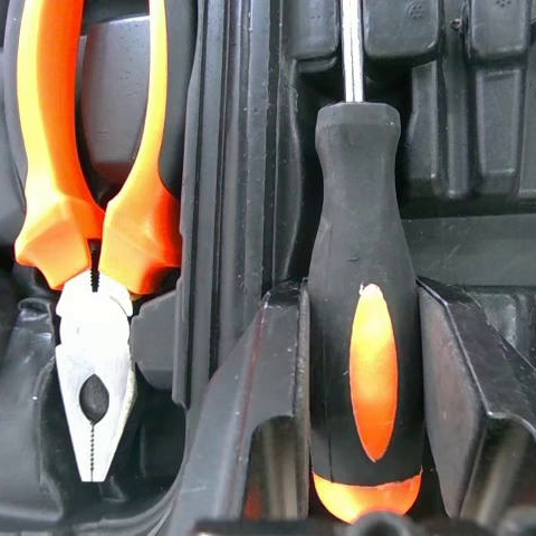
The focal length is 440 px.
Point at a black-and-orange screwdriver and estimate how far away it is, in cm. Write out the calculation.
Pixel: (363, 369)
Opposite edges: (311, 261), (409, 259)
Apparent span = sqrt((409 - 311)^2 + (261 - 259)^2) = 98 px
Real span: about 1.8 cm
Depth = focal length * real span / apparent span = 440 * 1.8 / 98 = 8.1 cm
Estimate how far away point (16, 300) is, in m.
0.11
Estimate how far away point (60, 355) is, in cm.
10.5
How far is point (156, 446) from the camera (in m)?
0.11
